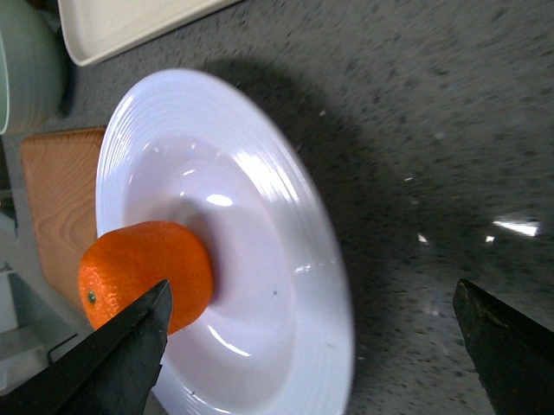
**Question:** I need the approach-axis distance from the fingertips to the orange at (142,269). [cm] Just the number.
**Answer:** 6.5

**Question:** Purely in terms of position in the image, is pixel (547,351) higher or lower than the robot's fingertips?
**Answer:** lower

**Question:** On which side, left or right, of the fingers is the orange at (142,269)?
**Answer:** left

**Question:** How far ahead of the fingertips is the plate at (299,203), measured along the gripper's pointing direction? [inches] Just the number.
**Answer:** 1.5

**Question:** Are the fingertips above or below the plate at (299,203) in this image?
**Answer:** below

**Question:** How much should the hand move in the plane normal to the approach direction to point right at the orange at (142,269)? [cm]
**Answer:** 7.9 left / 4.7 down

